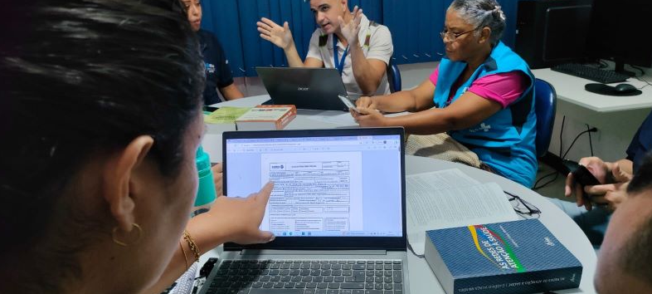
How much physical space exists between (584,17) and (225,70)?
7.22ft

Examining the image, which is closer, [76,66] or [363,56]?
[76,66]

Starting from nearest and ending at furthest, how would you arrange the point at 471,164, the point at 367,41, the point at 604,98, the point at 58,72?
1. the point at 58,72
2. the point at 471,164
3. the point at 604,98
4. the point at 367,41

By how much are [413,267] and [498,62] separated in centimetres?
111

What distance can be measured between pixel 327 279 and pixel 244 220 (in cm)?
19

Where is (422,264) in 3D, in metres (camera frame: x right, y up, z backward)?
(0.19, -0.24, -0.90)

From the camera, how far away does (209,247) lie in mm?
837

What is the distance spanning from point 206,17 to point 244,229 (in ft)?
7.73

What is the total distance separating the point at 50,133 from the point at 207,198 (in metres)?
0.64

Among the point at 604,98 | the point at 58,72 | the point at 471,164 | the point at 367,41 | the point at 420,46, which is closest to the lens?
the point at 58,72

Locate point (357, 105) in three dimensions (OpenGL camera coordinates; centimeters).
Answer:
(13, 17, -187)

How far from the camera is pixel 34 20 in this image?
34 centimetres

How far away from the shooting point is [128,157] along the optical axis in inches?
14.5

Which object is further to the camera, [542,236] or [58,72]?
[542,236]

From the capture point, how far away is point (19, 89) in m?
0.33

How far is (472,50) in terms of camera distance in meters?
1.81

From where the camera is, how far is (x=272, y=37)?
264 centimetres

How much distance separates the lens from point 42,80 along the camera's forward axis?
330mm

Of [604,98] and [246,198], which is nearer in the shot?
[246,198]

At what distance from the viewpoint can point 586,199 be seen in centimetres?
128

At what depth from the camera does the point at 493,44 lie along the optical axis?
1.82 meters

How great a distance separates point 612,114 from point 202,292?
270cm

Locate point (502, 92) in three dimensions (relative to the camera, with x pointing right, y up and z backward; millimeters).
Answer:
(658, 203, -1680)
